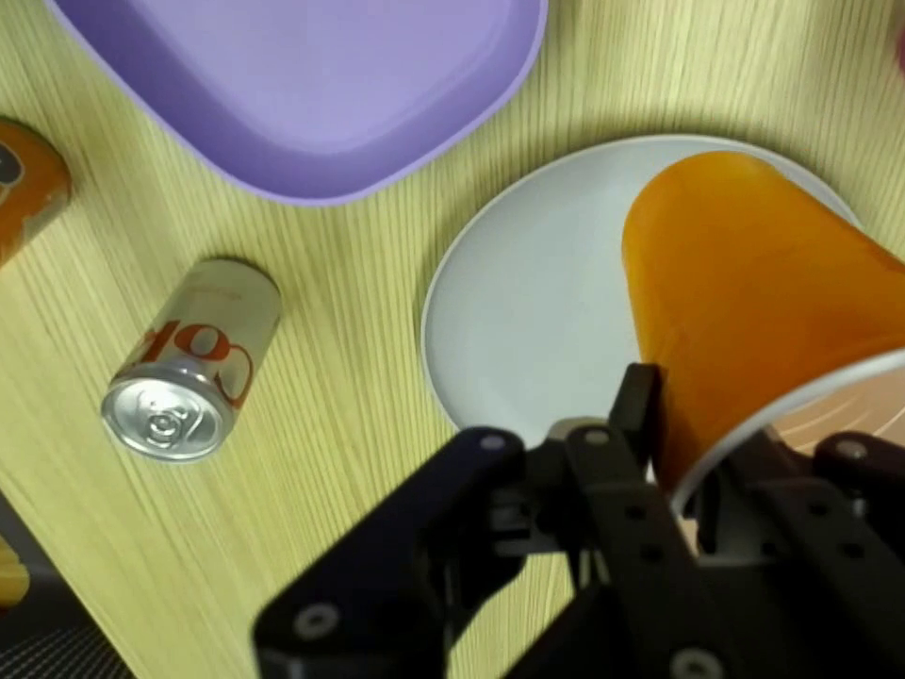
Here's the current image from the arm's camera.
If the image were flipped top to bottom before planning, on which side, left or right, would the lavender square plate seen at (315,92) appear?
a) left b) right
a
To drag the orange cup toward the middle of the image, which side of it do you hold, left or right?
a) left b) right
a
